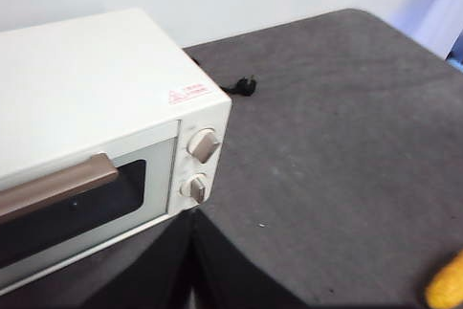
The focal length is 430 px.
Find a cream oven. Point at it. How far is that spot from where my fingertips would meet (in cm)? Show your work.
Where the fingertips would meet: at (190, 224), depth ≈ 13.3 cm
Cream oven: at (37, 144), depth ≈ 37.2 cm
Ahead = object depth - fingertip depth = 37.2 - 13.3 = 23.9 cm
Right of the fingertips ≈ -13.1 cm
Down from the fingertips ≈ -2.0 cm
Distance = sqrt(ahead^2 + right^2 + down^2) = sqrt(23.9^2 + (-13.1)^2 + (-2.0)^2) = 27.3 cm
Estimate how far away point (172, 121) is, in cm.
41.9
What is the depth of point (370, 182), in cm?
66.5
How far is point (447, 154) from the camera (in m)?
0.729
